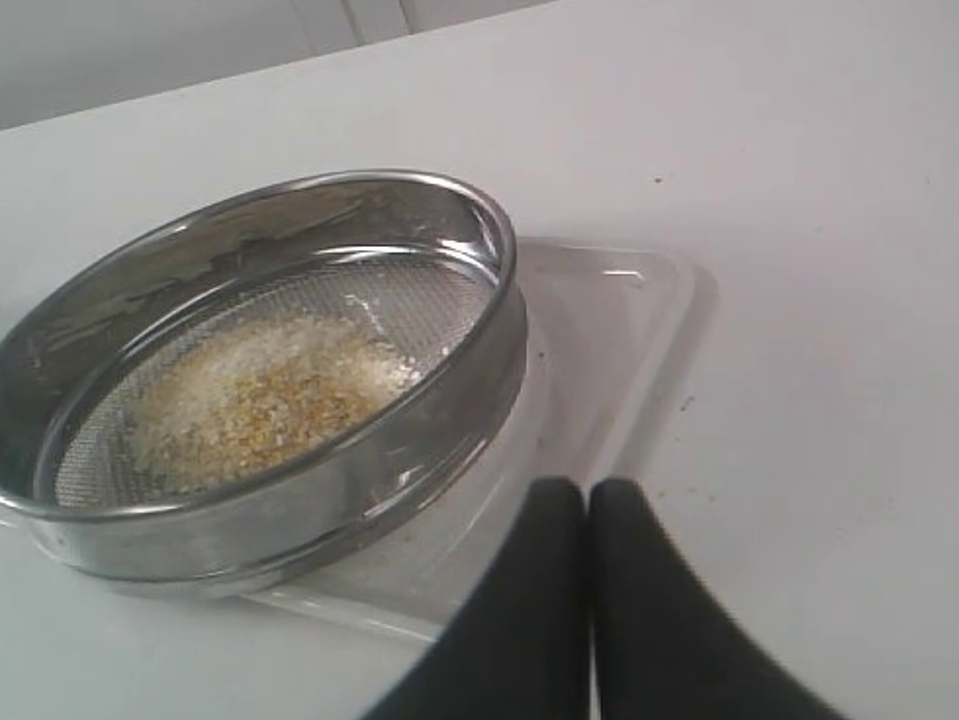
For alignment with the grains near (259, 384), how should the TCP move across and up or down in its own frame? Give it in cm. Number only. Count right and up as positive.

-11.4, -8.0

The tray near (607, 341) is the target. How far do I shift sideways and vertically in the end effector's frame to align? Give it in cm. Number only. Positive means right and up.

1.6, -7.2

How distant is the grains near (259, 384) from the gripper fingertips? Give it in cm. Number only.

26.5

